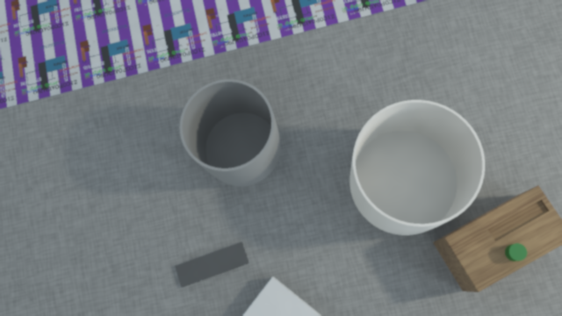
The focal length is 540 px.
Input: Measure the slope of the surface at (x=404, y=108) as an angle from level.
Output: 90°
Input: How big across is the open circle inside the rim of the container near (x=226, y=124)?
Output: 0.09m
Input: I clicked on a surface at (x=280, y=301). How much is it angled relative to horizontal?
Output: 0°
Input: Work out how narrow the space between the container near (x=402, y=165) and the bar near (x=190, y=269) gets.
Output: 0.13m
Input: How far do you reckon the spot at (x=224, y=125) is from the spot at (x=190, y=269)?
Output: 0.17m
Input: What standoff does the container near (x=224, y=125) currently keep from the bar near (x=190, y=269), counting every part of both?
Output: 0.06m
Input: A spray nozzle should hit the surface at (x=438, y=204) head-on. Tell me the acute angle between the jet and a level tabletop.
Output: 90°
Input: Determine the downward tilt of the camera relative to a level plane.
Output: 76°
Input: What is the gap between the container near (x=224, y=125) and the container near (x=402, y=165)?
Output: 0.08m
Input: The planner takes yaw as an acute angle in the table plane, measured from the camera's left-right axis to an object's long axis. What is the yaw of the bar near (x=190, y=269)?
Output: 19°
